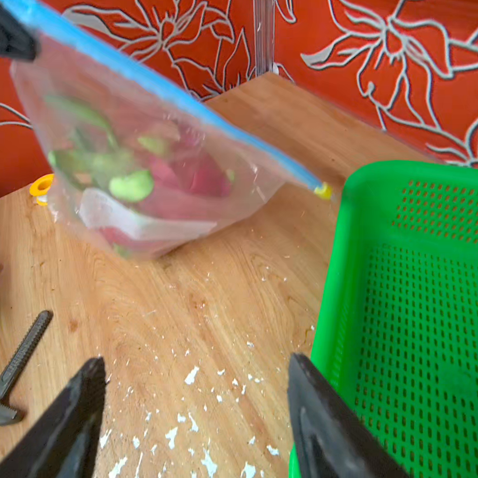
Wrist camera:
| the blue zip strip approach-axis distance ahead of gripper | 149 mm |
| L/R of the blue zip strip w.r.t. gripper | Left |
